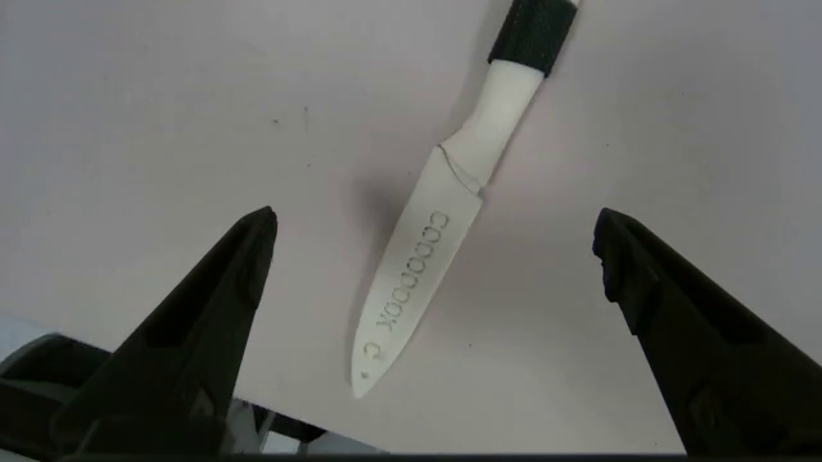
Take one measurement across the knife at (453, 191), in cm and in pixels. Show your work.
Real size ≈ 2.5 cm
Edge pixels: (420, 175), (481, 205)
Size in the image = √((481 − 420)² + (205 − 175)²) = 68 px
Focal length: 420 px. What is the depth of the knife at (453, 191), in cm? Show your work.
Distance from the camera = focal length × real size / size in the image = 420 × 2.5 / 68 = 15.4 cm
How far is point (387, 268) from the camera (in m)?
0.16
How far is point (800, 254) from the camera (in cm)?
16.0
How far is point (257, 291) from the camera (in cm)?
10.7
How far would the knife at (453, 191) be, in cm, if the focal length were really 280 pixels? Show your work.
Distance from the camera = focal length × real size / size in the image = 280 × 2.5 / 68 = 10.3 cm
